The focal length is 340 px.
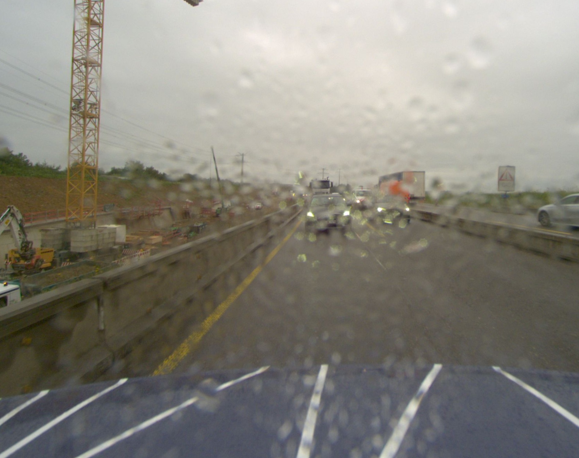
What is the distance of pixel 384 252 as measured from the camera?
30.2ft

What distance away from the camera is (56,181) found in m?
58.3

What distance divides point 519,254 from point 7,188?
59.0 m

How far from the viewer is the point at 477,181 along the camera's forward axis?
2556 cm

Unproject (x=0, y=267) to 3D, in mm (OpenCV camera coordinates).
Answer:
(-28374, 3635, 37457)

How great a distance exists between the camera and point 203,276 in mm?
5796

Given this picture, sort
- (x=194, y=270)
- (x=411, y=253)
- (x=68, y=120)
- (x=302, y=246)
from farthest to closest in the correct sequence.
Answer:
(x=68, y=120) → (x=302, y=246) → (x=411, y=253) → (x=194, y=270)

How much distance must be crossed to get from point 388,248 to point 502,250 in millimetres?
3134

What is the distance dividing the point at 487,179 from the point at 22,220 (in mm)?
33594

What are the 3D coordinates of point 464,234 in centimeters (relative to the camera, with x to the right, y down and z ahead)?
(662, 22, 1192)

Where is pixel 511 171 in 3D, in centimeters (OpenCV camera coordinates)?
(1767, -449, 2435)

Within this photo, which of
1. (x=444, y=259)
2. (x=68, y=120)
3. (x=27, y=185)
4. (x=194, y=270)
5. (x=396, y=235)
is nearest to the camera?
(x=194, y=270)

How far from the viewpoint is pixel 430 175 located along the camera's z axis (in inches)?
1349

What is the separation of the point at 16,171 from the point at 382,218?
59309mm

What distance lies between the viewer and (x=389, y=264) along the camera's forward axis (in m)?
7.78

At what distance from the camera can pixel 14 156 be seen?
259 ft

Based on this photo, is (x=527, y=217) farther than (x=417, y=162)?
No

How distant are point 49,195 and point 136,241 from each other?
22.9m

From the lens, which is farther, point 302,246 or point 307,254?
point 302,246

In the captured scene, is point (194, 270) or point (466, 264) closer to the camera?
point (194, 270)

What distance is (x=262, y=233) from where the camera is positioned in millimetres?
10898

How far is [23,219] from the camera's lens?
24424mm

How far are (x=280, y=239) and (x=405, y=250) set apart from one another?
4726 millimetres
